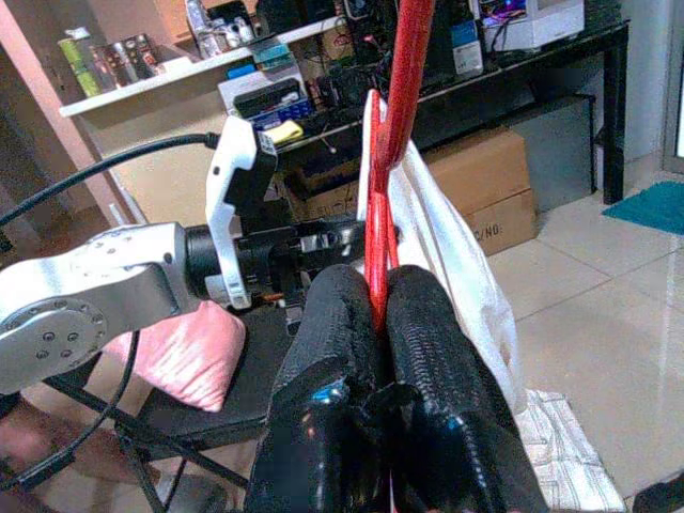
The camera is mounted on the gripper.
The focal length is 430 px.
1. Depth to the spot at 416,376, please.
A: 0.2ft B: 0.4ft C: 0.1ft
A
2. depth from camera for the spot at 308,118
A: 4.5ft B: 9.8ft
A
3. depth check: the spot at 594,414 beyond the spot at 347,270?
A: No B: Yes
B
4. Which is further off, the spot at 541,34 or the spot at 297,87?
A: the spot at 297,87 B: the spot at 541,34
A
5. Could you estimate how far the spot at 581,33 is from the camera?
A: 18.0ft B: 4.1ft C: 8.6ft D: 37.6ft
B
